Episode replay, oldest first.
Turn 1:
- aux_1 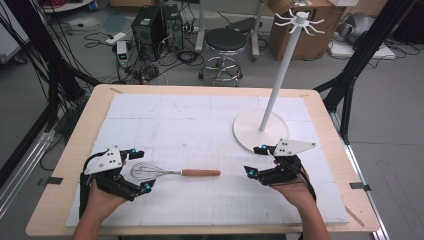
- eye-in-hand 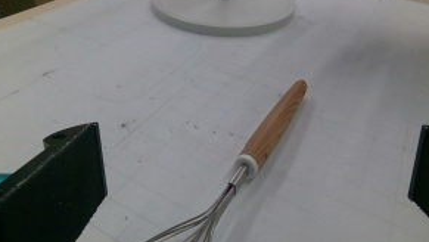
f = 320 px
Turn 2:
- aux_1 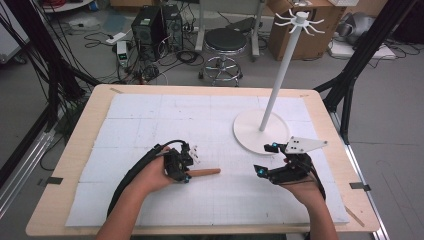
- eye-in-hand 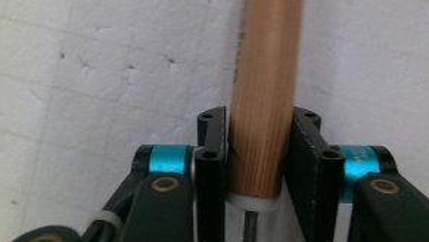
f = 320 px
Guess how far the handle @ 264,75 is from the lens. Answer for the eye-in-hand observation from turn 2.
83 millimetres
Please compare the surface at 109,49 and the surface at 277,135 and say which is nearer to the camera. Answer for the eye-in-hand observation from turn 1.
The surface at 277,135
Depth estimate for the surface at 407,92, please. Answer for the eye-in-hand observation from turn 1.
325 millimetres
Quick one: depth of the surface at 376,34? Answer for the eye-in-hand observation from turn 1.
433 millimetres
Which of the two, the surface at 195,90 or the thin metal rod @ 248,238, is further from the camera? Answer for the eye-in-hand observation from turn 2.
The surface at 195,90
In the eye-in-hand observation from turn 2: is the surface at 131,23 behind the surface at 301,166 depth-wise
Yes
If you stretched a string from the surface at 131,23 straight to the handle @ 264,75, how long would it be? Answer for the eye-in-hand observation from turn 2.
57 millimetres
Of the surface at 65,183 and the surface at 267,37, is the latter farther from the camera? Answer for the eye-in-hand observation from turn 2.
No
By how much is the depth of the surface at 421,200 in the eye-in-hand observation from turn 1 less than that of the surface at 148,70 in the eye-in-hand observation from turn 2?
25 millimetres
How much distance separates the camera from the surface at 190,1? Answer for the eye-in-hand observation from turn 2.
112 millimetres
